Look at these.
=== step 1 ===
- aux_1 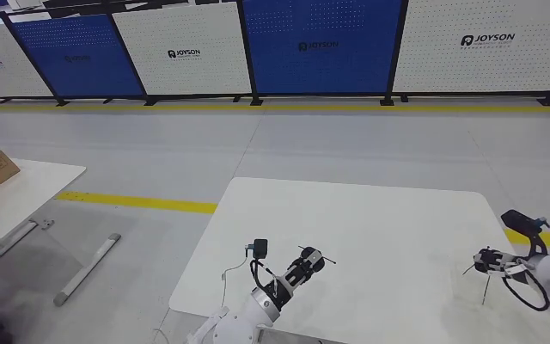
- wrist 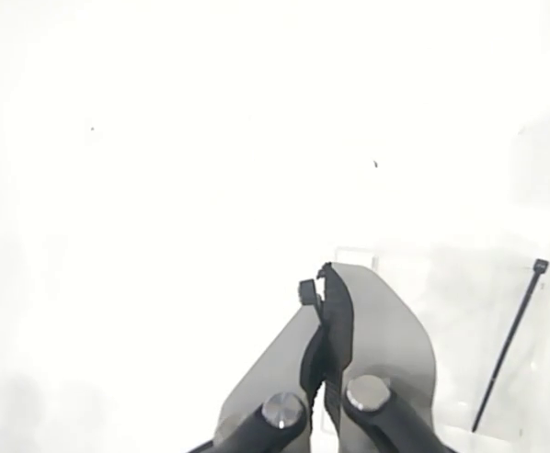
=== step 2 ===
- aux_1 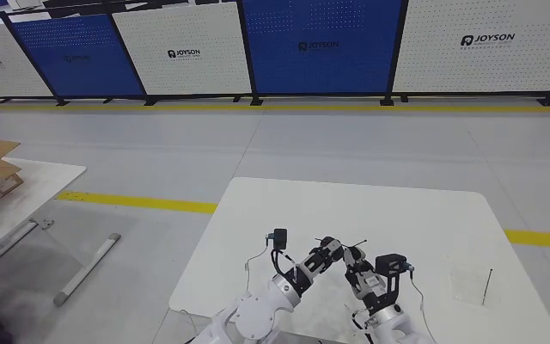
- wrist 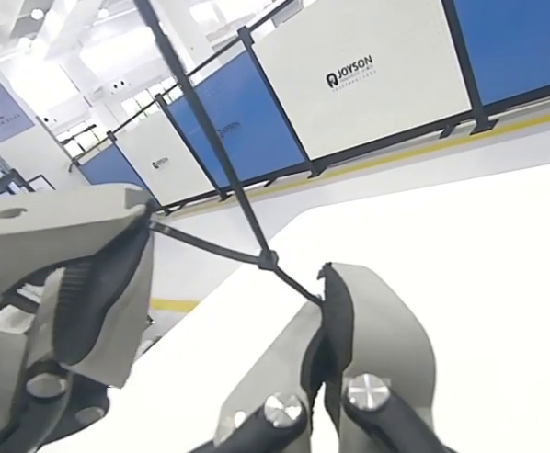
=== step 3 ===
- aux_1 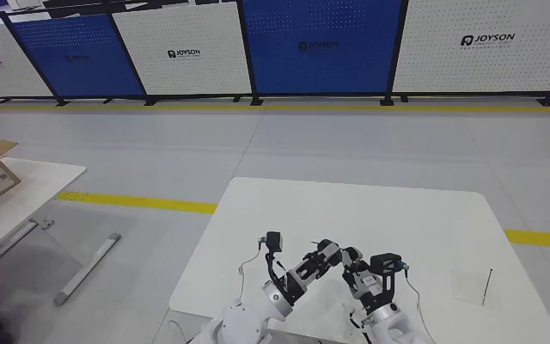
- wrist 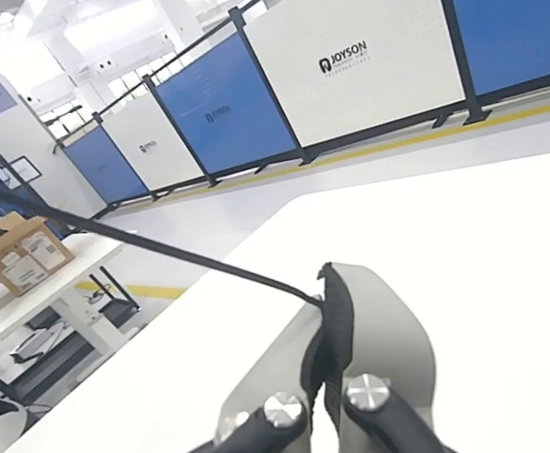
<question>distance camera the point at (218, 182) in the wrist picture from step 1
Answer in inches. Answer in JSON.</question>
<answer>{"result_in": 11.3}</answer>
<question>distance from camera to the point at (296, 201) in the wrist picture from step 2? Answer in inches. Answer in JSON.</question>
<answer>{"result_in": 113.7}</answer>
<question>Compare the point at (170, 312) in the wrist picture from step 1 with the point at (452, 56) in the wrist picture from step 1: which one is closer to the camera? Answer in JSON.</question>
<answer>{"result": "point at (452, 56) in the wrist picture from step 1"}</answer>
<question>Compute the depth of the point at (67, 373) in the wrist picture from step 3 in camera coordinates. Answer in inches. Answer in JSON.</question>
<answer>{"result_in": 86.9}</answer>
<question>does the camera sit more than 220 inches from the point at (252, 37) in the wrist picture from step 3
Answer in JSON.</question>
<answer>{"result": false}</answer>
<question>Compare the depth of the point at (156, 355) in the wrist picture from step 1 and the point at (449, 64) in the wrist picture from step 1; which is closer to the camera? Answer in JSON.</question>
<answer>{"result": "point at (449, 64) in the wrist picture from step 1"}</answer>
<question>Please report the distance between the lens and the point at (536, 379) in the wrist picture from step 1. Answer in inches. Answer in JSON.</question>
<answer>{"result_in": 6.7}</answer>
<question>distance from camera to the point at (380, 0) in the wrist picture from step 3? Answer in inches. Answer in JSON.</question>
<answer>{"result_in": 93.3}</answer>
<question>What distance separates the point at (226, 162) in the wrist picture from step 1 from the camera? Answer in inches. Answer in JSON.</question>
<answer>{"result_in": 11.2}</answer>
